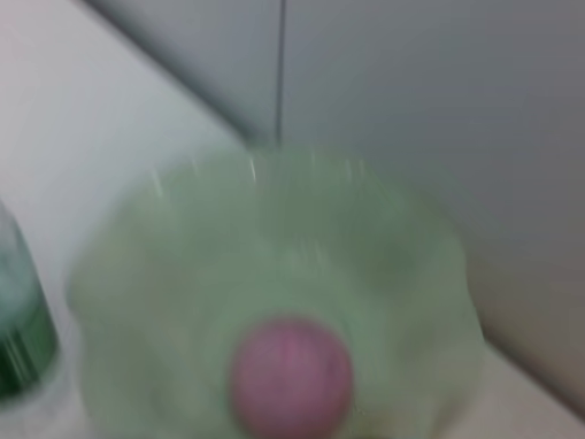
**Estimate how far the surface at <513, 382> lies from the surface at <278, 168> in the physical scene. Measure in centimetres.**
Around 20.0 centimeters

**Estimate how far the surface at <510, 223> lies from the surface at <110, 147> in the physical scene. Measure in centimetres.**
Around 32.9 centimeters

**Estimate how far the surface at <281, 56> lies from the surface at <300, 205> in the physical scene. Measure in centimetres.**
Around 9.8 centimeters

